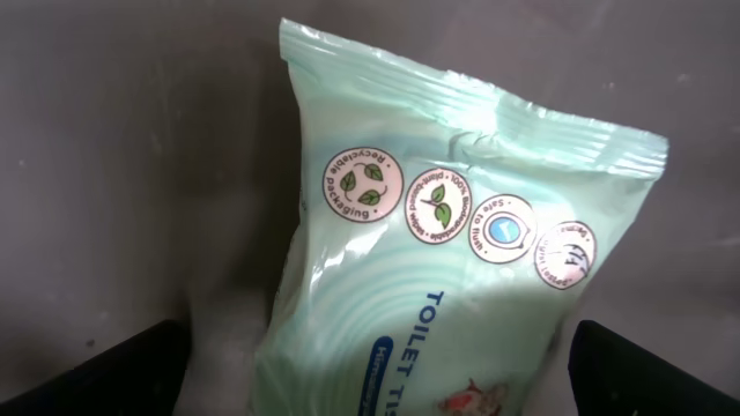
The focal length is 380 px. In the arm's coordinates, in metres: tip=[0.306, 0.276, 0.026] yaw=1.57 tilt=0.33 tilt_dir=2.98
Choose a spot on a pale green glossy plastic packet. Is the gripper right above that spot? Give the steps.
Pale green glossy plastic packet: at (476, 190)
Where the gripper would land: (368, 342)
Offset right in the picture ≈ 0.021 m
Offset up in the picture ≈ 0.040 m
Picture right, in the arm's axes = (cos(yaw), sin(yaw)) = (cos(1.57), sin(1.57)) = (0.001, 1.000)
Picture up, in the arm's axes = (-sin(yaw), cos(yaw)) = (-1.000, 0.001)
Move = offset right × picture right + offset up × picture up = 0.021 × (0.001, 1.000) + 0.040 × (-1.000, 0.001) = (-0.040, 0.021) m
Target = tip + move = (0.306, 0.276) + (-0.040, 0.021) = (0.266, 0.297) m
Distance to move = √((-0.040)² + 0.021²) = 0.045 m
Lined up (within 0.02 m)? 0.045 ≥ 0.02, so no
